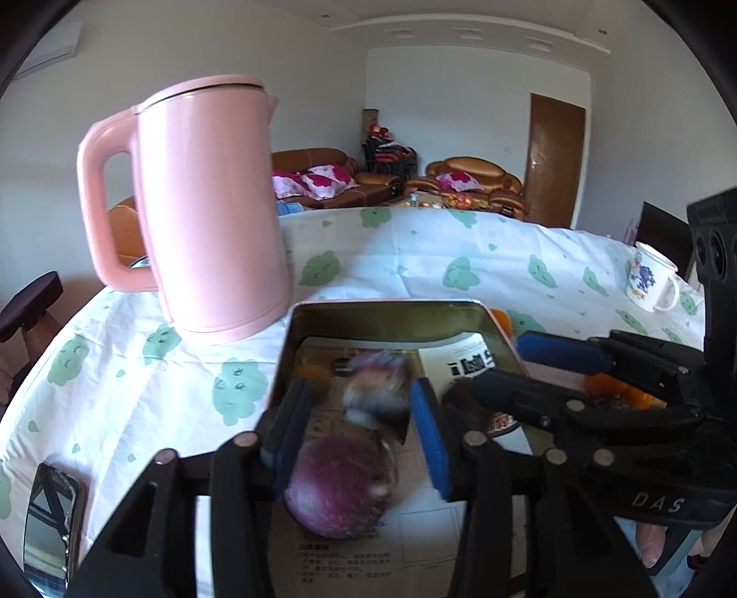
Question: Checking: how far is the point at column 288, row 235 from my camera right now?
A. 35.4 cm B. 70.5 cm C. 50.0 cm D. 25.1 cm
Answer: A

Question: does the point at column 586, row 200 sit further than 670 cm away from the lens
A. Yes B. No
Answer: B

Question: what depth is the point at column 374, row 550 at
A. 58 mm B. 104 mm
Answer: B

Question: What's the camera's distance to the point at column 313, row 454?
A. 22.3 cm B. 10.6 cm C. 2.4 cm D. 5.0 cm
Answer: B

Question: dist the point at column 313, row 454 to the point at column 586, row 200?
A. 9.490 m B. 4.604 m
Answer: B

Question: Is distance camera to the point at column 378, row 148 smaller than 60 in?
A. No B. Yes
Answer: A

